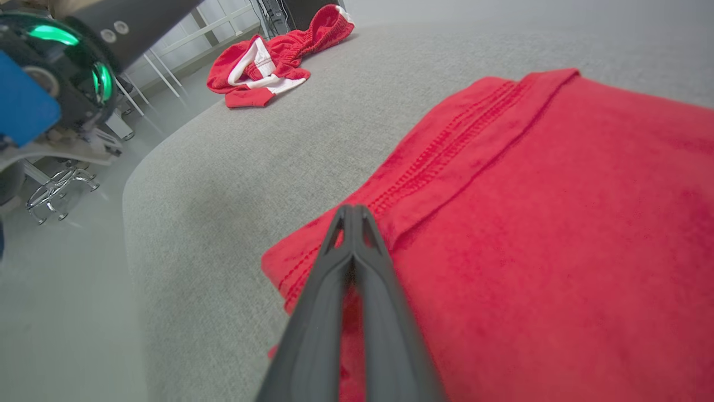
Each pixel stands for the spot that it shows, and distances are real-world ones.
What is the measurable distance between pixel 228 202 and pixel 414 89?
0.179 m

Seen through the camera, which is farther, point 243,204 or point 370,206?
point 243,204

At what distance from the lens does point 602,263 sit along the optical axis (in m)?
0.078

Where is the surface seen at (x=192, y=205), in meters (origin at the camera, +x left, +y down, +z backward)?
(0.143, 0.007, -0.237)

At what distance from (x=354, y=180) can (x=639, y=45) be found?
0.231 m

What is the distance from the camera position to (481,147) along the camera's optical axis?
0.111 m

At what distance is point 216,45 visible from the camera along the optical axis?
254.9 cm

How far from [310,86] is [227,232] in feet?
0.641

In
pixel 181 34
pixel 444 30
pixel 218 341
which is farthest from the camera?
pixel 181 34

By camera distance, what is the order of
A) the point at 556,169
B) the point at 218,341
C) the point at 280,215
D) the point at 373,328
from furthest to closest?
the point at 280,215
the point at 218,341
the point at 556,169
the point at 373,328

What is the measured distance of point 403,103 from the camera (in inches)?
8.57

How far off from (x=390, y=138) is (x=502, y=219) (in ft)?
0.363

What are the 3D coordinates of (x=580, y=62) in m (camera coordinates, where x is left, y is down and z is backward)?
(-0.162, -0.097, -0.188)

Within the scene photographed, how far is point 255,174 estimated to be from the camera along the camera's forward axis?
0.739ft

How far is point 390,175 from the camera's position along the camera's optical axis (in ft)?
0.385

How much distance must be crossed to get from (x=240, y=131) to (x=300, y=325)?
0.909 feet

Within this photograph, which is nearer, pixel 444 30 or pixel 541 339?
pixel 541 339

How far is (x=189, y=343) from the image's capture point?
0.490 ft

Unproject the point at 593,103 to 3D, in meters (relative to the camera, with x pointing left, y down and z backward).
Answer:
(-0.101, -0.040, -0.111)

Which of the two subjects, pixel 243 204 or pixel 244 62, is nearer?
pixel 243 204

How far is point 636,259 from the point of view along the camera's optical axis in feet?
0.247

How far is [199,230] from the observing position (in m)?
0.208

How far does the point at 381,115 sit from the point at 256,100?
0.177m
